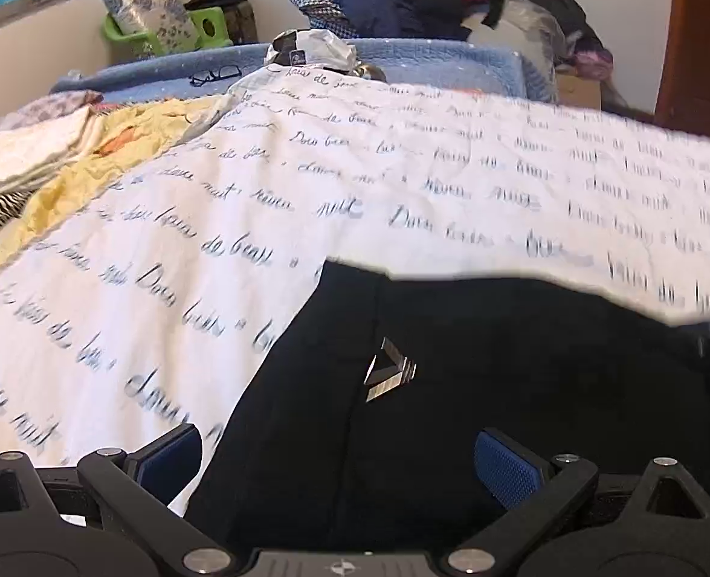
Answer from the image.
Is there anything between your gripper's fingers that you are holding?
No, my fingers are open and not gripping anything.
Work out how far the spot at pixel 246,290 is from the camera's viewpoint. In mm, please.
It's about 295 millimetres away.
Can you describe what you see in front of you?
My open gripper is over a black piece of fabric with a silver emblem, lying on a white cloth covered in dark cursive writing, with glasses, a green basket and piles of fabric farther back.
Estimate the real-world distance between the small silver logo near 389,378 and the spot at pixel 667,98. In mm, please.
Looks like 2340 millimetres.
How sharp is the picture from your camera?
It is fairly soft and grainy, with the writing on the fabric somewhat smeared, though the main objects are still easy to make out.
